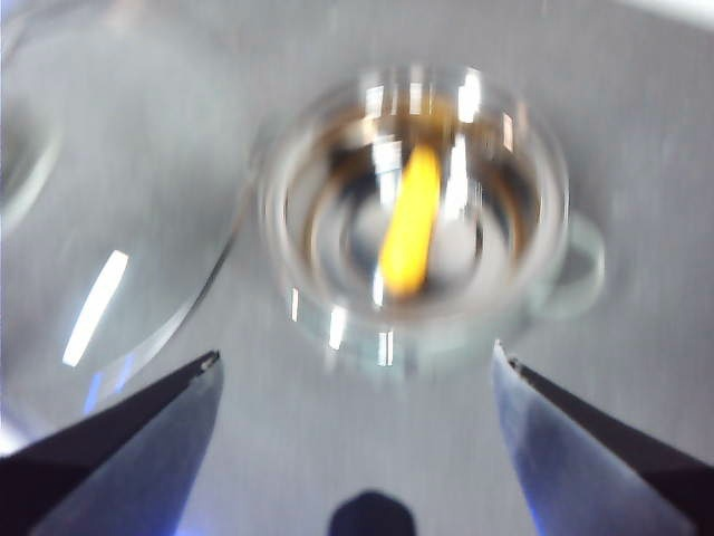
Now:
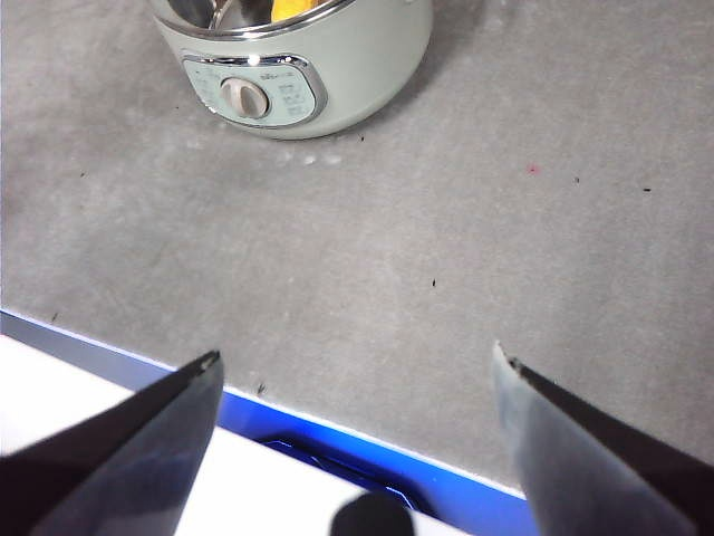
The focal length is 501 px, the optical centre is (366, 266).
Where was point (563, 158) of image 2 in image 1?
hidden
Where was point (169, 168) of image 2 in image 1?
[241, 338]
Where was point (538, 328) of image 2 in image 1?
out of view
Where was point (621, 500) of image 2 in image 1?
on the gripper
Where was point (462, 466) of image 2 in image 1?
out of view
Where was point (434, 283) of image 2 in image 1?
out of view
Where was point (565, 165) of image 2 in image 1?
hidden
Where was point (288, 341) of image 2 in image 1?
out of view
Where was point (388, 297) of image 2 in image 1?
out of view
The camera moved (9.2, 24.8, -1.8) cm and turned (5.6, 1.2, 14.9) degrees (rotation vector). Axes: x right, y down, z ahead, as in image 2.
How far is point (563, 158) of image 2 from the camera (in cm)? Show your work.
Same point in image 1: hidden, so can't triangulate
Depth by eye ≈ 42.9 cm
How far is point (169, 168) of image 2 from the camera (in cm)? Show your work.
Same point in image 1: (241, 338)
Lens distortion: small
Without the rotation = (241, 338) rotated by (-5.6, -1.2, -14.9) degrees = (257, 421)
Shift in y = 421 - 168 = 253 px
Pixels from centre = 421 - 266 = 155 px
Depth = (focal length × move down - pixels from centre × move ahead) / shift = (501 × 24.8 - 155 × (-1.8)) / 253 = (12424.8 - (-279)) / 253 = 12703.8 / 253 = 50.2 cm
